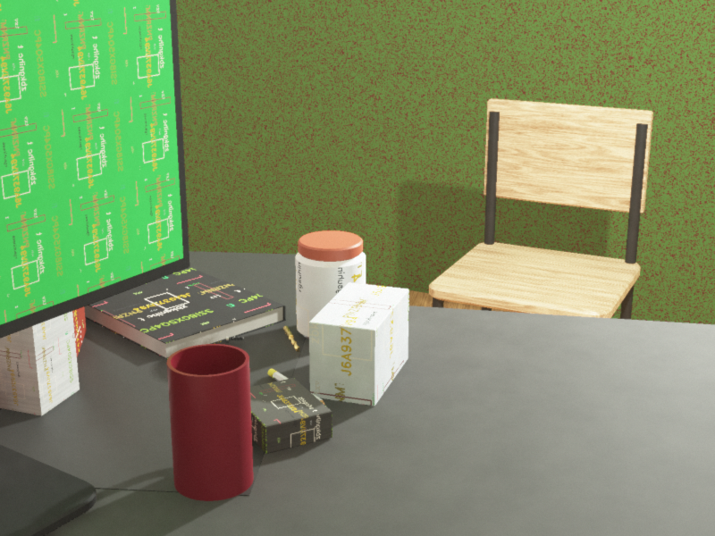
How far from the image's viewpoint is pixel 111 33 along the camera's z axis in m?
0.902

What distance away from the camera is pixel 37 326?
3.319 feet

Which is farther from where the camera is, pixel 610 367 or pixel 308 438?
pixel 610 367

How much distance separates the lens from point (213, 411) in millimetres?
862

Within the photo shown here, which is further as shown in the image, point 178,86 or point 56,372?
point 56,372

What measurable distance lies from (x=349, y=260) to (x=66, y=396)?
33.3cm

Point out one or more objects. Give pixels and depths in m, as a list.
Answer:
- mug (210, 421): 0.864 m
- box (358, 343): 1.041 m

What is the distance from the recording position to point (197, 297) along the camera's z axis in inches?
50.79

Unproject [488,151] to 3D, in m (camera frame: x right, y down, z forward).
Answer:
(0.344, -0.307, 2.818)

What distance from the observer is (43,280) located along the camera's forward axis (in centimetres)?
89.1

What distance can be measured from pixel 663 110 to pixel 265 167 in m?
1.467

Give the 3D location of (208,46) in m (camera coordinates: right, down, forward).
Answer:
(-0.551, -0.819, 3.965)

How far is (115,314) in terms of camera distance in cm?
123.9

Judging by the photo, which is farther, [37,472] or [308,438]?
[308,438]

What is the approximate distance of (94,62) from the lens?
893 millimetres

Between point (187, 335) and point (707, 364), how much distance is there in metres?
0.566

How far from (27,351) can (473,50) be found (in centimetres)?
273.3

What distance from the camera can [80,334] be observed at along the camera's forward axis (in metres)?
1.200
